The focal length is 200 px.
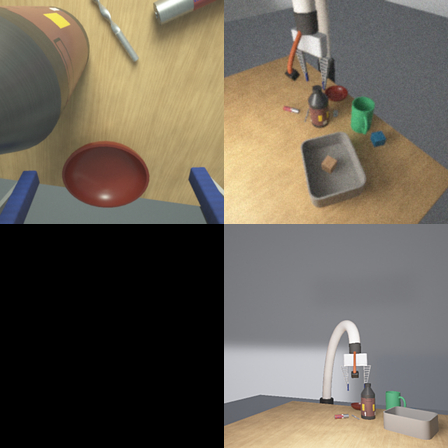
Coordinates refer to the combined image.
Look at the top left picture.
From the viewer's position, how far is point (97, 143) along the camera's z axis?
0.20 meters

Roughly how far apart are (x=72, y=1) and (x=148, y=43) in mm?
74

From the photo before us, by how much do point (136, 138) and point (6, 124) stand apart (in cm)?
17.5

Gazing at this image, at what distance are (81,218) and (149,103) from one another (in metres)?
1.90

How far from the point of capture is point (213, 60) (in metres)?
0.18

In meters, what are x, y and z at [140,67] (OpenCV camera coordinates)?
(0.027, -0.043, 0.189)

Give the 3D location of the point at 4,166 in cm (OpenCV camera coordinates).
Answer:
(-14.0, 7.1, 25.3)

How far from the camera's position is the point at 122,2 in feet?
0.54

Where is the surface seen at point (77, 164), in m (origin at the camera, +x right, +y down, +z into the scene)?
(-0.041, 0.063, 0.237)

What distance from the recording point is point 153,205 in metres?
1.70

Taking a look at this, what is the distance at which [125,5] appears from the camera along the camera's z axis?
0.540 feet

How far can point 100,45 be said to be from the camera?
0.18 meters

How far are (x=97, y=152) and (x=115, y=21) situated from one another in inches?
5.60

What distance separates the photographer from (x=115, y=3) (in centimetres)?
16.4

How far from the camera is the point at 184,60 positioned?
185 mm

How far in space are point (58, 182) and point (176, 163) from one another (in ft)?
0.51

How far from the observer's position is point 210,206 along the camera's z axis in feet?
0.26

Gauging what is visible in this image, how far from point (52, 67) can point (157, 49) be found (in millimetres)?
127
